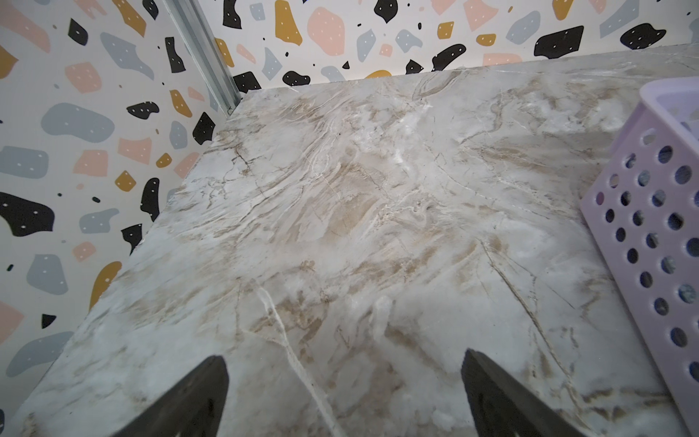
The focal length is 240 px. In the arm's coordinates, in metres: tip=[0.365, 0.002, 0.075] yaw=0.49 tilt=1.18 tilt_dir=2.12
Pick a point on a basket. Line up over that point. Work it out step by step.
Basket: at (624, 196)
Going straight down, the gripper lands at: (362, 389)
Gap right in the picture ~ 0.170 m
Gap up in the picture ~ 0.086 m
Picture right, in the arm's axes = (cos(yaw), sin(yaw)) = (cos(0.49), sin(0.49)) = (0.882, 0.471)
Picture up, in the arm's axes = (-sin(yaw), cos(yaw)) = (-0.471, 0.882)
Move = gap right * picture right + gap up * picture up = 0.170 * (0.882, 0.471) + 0.086 * (-0.471, 0.882) = (0.109, 0.156) m
New position = tip + move = (0.365, 0.002) + (0.109, 0.156) = (0.474, 0.158) m
Distance to move = sqrt(0.109**2 + 0.156**2) = 0.190 m
Lined up before moving (within 0.02 m)? 0.190 >= 0.02, so no
